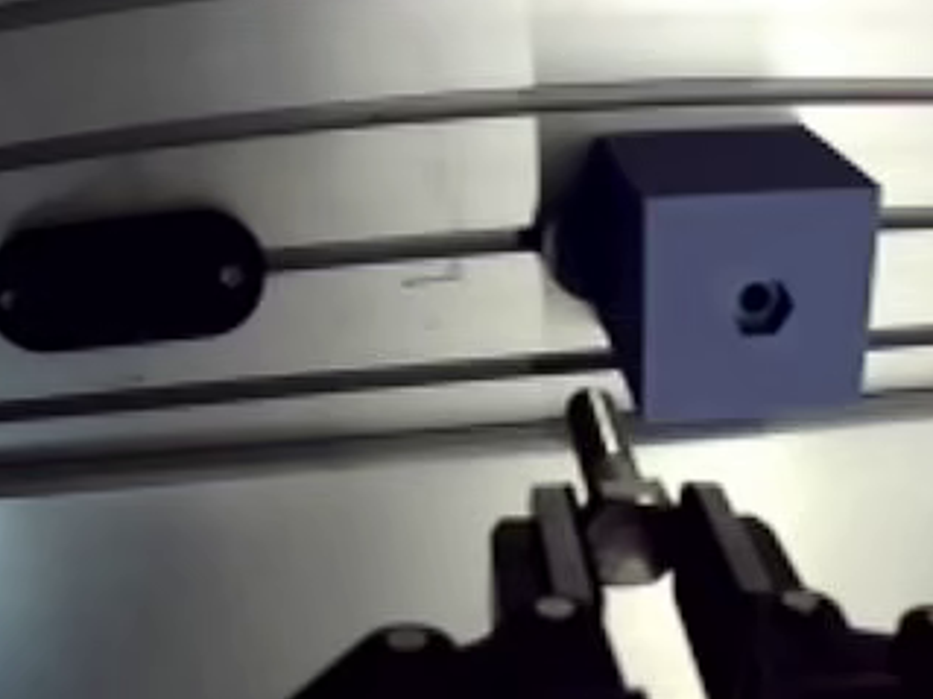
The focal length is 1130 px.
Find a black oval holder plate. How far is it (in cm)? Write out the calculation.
Pixel: (127, 279)
Opposite edges: (116, 217), (128, 342)
Size in the image = sqrt((128 - 116)**2 + (342 - 217)**2) = 126 px
Physical size ~ 4.4 cm
Distance from the camera = focal length * physical size / size in the image = 1130 * 4.4 / 126 = 39.5 cm
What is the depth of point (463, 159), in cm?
37.5
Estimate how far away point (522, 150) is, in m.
0.374
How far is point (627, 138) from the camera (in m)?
0.366
